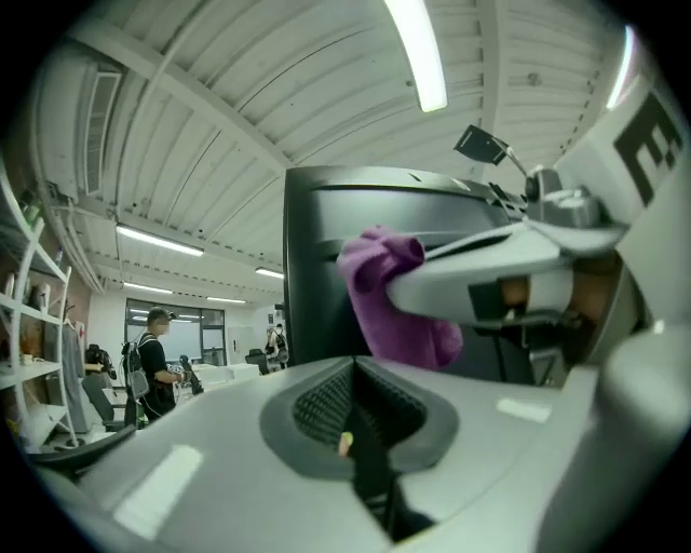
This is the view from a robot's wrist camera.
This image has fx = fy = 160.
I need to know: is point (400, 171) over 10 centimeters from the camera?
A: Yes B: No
A
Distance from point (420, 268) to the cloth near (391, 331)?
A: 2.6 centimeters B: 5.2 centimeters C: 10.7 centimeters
B
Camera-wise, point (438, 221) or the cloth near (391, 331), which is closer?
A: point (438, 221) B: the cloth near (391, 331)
B
